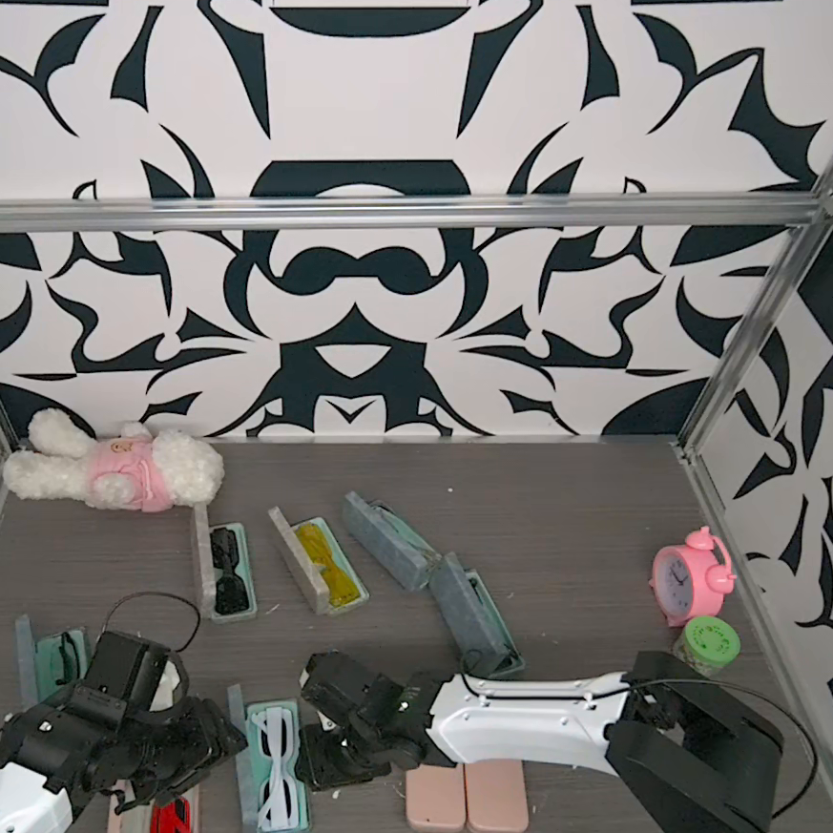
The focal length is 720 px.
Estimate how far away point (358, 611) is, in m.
1.017
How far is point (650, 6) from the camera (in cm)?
77.8
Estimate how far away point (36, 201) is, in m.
0.948
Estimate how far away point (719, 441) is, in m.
1.219
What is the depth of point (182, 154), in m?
0.899
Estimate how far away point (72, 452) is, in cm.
110.4
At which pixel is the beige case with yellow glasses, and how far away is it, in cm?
(322, 567), 104.8 cm
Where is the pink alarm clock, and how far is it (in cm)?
(690, 580), 94.4 cm
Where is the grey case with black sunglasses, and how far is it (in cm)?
(225, 583), 102.8 cm
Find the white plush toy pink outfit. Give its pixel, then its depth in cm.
(152, 472), 106.9 cm
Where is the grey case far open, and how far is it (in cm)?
(413, 561), 98.1 cm
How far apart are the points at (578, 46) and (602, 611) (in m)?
0.699
